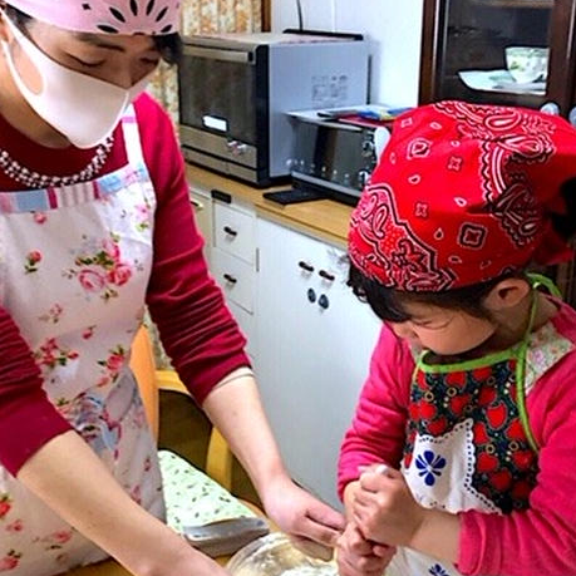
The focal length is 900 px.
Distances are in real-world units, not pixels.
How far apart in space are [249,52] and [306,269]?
62 cm

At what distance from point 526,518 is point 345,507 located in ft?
0.70

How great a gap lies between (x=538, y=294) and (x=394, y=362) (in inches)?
7.2

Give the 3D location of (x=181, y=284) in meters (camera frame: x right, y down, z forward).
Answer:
(-0.13, 0.00, 1.10)

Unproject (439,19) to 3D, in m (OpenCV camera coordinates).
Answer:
(0.33, -0.58, 1.98)

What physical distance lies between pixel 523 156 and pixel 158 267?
0.49 metres

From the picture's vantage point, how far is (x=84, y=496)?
33.3 inches

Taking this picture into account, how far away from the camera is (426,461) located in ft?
3.30

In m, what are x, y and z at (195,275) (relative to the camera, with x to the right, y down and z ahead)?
(-0.11, -0.02, 1.11)

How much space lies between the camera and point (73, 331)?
1.00 meters

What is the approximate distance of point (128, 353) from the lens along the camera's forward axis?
107 centimetres

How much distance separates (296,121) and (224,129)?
261mm

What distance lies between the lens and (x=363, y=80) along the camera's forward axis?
270cm

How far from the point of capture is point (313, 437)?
2.59 m

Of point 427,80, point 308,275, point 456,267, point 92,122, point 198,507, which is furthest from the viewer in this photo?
point 308,275

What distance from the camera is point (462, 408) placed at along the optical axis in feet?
3.19

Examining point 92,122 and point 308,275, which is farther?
point 308,275

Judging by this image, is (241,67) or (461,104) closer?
(461,104)

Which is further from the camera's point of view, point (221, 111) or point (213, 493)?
point (221, 111)

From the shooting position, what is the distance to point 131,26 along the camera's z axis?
2.83 ft

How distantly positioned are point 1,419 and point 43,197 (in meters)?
0.24

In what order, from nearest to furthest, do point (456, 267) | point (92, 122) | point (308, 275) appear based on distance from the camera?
1. point (456, 267)
2. point (92, 122)
3. point (308, 275)

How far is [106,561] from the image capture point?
42.9 inches
